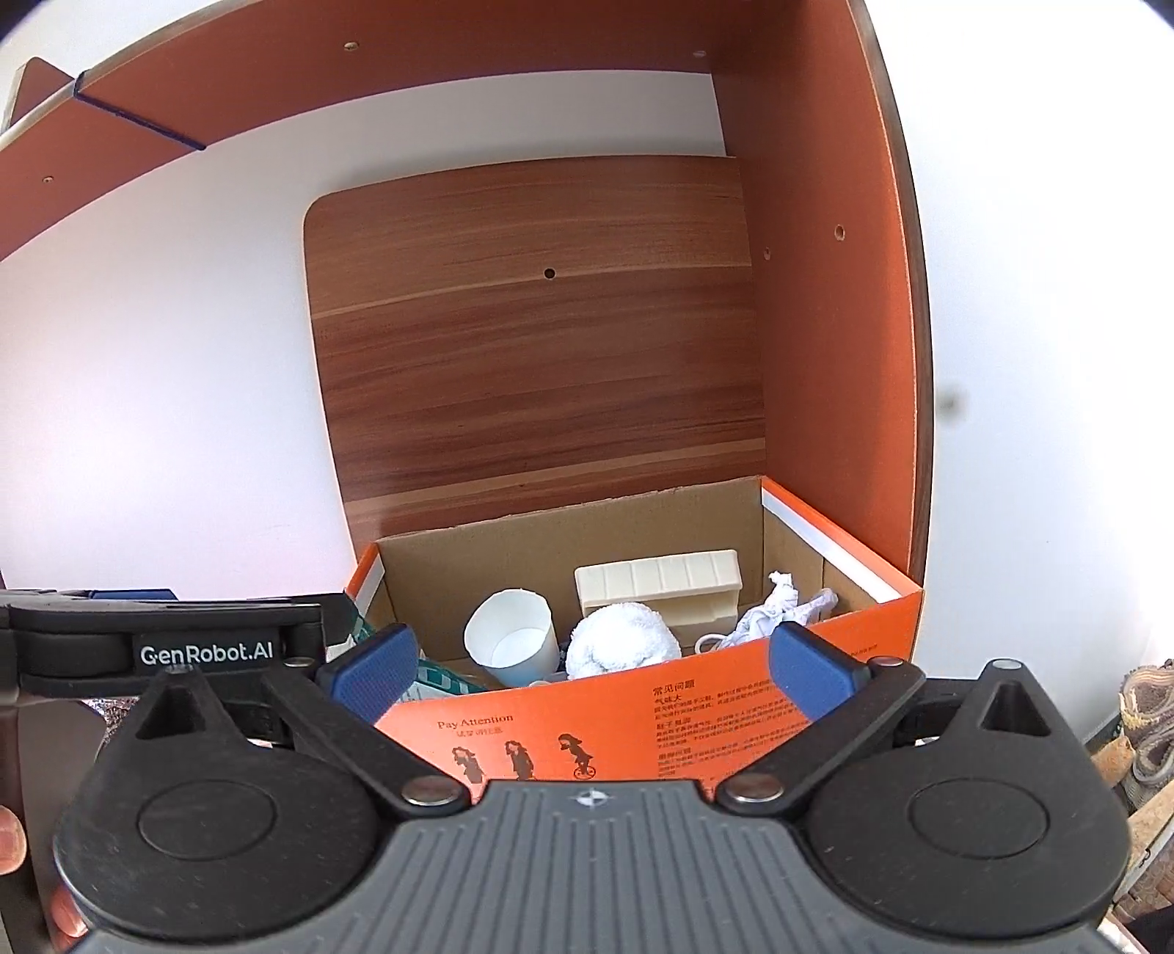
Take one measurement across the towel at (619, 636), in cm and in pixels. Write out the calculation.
Physical span ~ 6.4 cm
Opposite edges: (569, 647), (668, 627)
Span in the image = sqrt((668 - 569)**2 + (647 - 627)**2) = 101 px
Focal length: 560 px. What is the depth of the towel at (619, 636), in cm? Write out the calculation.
Distance from the camera = focal length * physical span / span in the image = 560 * 6.4 / 101 = 35.5 cm
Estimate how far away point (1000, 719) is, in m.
0.072
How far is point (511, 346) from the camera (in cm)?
37.2
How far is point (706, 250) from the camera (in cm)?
37.8
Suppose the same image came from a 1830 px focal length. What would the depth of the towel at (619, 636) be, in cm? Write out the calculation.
Distance from the camera = focal length * physical span / span in the image = 1830 * 6.4 / 101 = 116.0 cm
